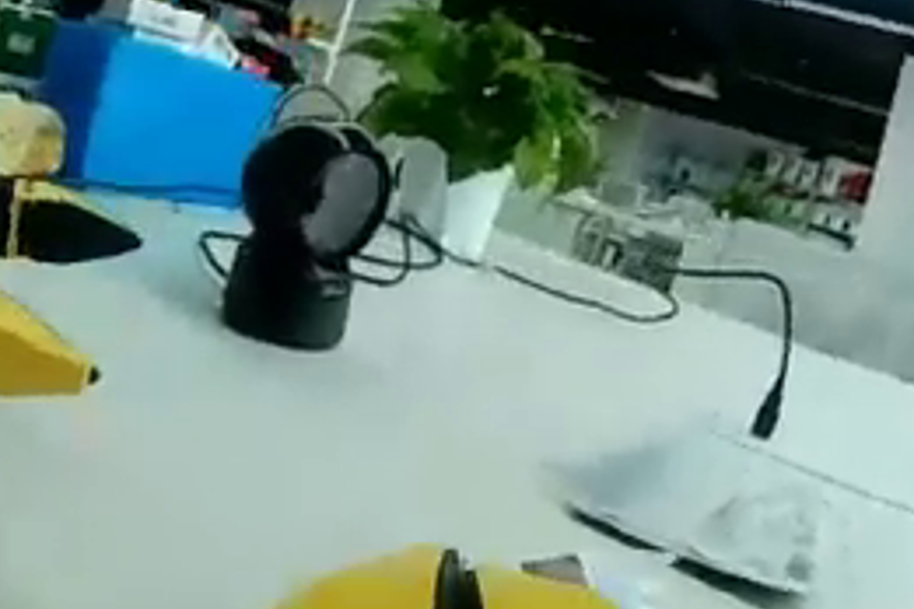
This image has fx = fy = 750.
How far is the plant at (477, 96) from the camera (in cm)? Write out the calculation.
Real span ~ 26.7 cm
Endpoints: (386, 87), (595, 108)
Span in the image = sqrt((595 - 386)**2 + (108 - 87)**2) = 210 px
Depth = focal length * real span / span in the image = 750 * 26.7 / 210 = 95.4 cm
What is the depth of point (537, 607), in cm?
9.0
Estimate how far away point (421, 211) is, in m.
0.982
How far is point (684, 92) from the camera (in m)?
5.352
